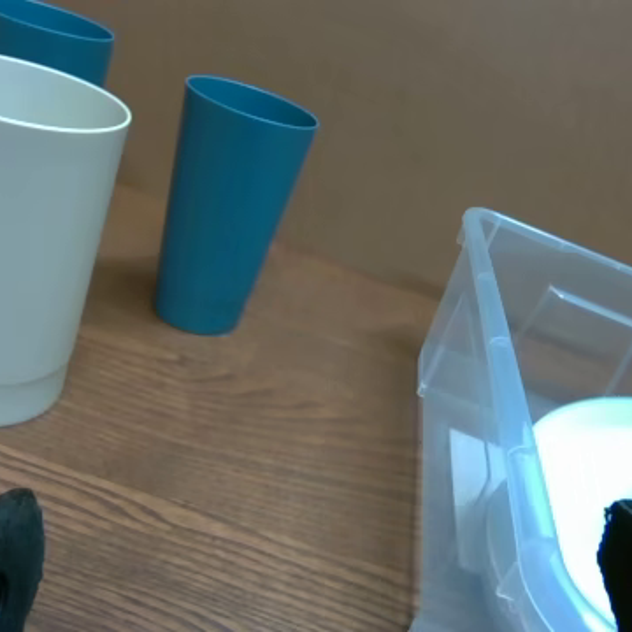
**Question:** Quick one: in the image, is the container at (x=560, y=330) down or up from the blue cup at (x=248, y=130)?
**Answer:** down

**Question:** To line the gripper up with the blue cup along the image's horizontal axis, should it move left or right?
**Answer:** left

**Question:** With the gripper held still, would the container at (x=560, y=330) need to move right to line up with it? True or false?
**Answer:** false

**Question:** Okay, so there's the blue cup. Is the container at (x=560, y=330) closer to the camera than that, or farther?
**Answer:** farther

